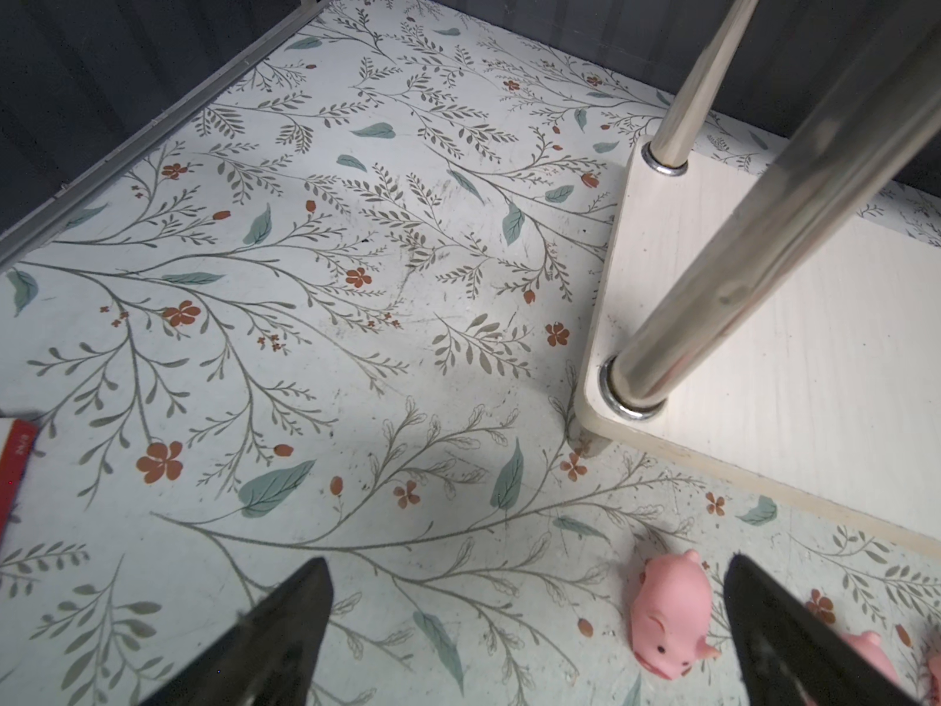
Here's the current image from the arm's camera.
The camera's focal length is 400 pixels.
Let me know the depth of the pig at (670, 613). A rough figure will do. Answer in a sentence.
From the viewpoint of this photo, the pig at (670, 613) is 17 cm away.
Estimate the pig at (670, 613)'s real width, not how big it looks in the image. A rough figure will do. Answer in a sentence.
The pig at (670, 613) has a width of 4 cm.
